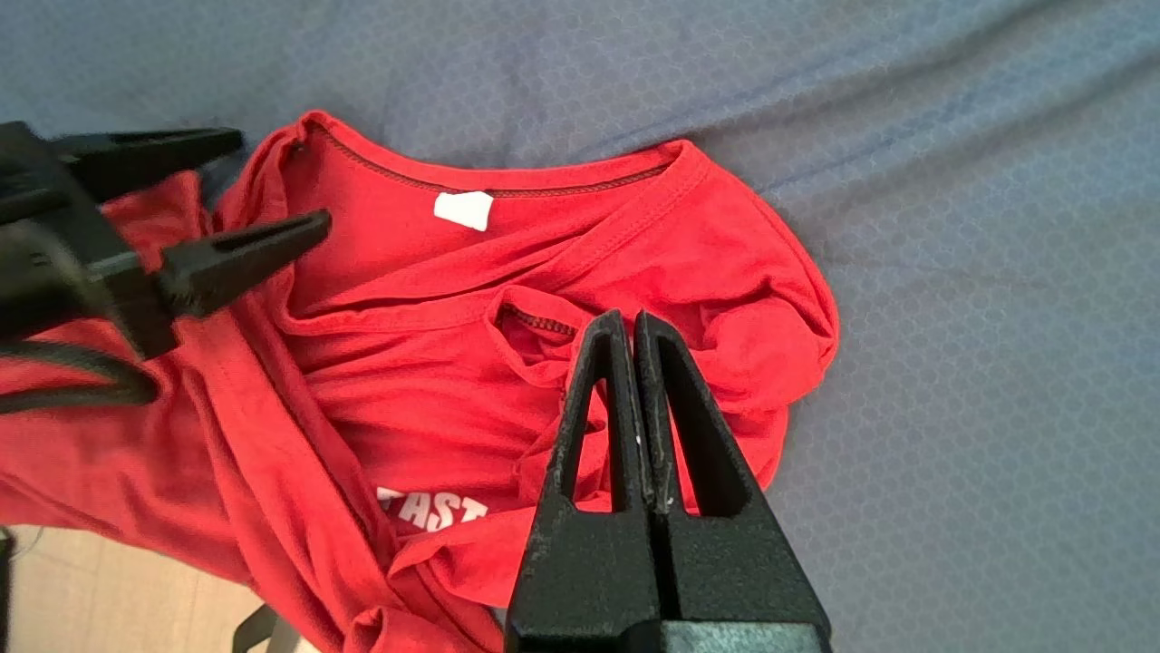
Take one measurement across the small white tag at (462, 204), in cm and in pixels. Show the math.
Real size ≈ 2.5 cm
Edge pixels: (437, 196), (488, 213)
Size in pixels = √((488 - 437)² + (213 - 196)²) = 54 px
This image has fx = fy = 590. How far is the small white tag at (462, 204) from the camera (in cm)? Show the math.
Depth = focal length · real size / size in pixels = 590 · 2.5 / 54 = 27.3 cm
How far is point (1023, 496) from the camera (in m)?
0.25
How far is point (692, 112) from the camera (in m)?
0.26
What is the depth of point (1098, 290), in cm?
24.5
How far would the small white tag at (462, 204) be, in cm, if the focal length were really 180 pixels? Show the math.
Depth = focal length · real size / size in pixels = 180 · 2.5 / 54 = 8.3 cm
